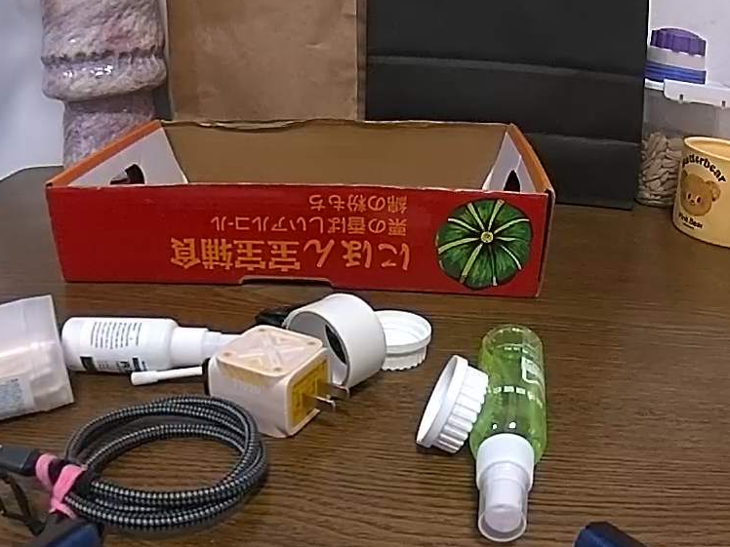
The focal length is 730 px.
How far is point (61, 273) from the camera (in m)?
0.482
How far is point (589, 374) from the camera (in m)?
0.371
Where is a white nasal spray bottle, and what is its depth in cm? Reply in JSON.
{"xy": [133, 344], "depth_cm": 35.7}
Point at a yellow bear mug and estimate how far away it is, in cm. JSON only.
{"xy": [728, 193], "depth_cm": 52.8}
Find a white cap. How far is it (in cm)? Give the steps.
Pixel: (450, 403)
Edge pixels: (434, 451), (472, 365)
Apparent size = √((472 − 434)² + (451 − 365)²) = 94 px
True size ≈ 3.9 cm
Distance from the camera = focal length × true size ÷ apparent size = 730 × 3.9 ÷ 94 = 30.3 cm
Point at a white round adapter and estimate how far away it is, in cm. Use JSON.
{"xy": [343, 334], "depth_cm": 32.9}
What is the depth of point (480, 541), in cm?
26.4
